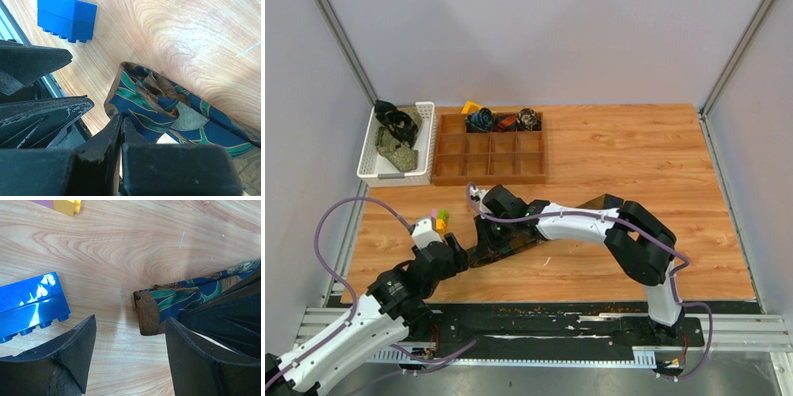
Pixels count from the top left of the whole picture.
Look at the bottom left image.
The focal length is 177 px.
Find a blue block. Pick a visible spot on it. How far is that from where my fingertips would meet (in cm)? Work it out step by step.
Where the fingertips would meet: at (130, 320), depth ≈ 14.9 cm
Blue block: at (17, 306), depth ≈ 14.1 cm
Forward = object depth - fingertip depth = 14.1 - 14.9 = -0.8 cm
Right of the fingertips ≈ -9.1 cm
Down from the fingertips ≈ -1.2 cm
Total distance = sqrt(forward^2 + right^2 + down^2) = sqrt((-0.8)^2 + (-9.1)^2 + (-1.2)^2) = 9.2 cm
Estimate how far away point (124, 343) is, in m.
0.21
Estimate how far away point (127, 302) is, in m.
0.20
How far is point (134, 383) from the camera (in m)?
0.21
